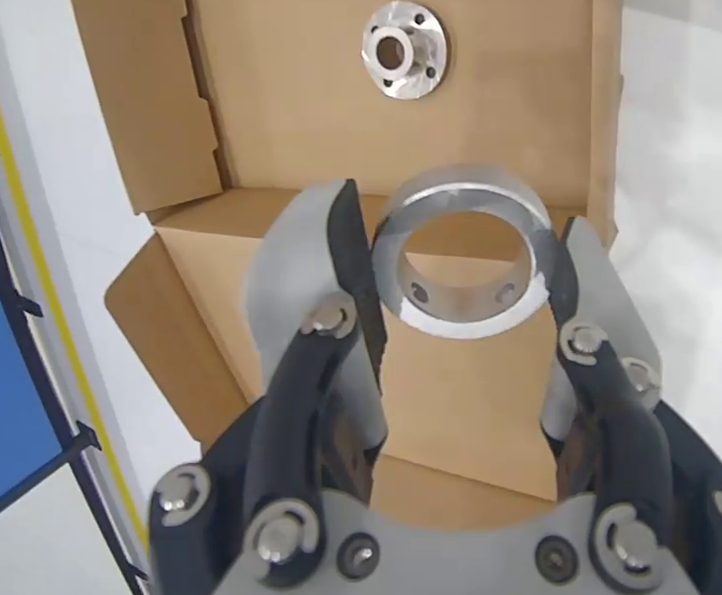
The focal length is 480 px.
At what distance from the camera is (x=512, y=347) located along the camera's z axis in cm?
27.2

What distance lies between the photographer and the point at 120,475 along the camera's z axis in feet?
7.002

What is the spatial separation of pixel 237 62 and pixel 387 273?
0.861ft

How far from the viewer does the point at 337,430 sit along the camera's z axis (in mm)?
93

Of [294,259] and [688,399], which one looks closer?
[294,259]

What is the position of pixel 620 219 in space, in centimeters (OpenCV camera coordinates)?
(14.8, -4.3, 25.0)

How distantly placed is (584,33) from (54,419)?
2.275 m

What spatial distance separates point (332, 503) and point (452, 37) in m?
0.250

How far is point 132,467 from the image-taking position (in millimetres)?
2026

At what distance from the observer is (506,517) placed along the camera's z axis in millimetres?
348

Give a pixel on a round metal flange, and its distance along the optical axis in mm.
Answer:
(403, 50), 267 mm

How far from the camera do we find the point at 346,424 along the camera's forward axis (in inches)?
3.85

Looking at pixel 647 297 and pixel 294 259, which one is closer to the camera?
pixel 294 259

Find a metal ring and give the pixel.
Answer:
(469, 309)

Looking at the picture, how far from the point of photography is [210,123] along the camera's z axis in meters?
0.355

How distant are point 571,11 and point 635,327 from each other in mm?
197

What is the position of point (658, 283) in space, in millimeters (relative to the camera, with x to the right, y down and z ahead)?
(174, -6, 258)

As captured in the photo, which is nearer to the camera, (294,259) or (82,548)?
(294,259)

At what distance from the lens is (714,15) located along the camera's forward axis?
0.180 metres
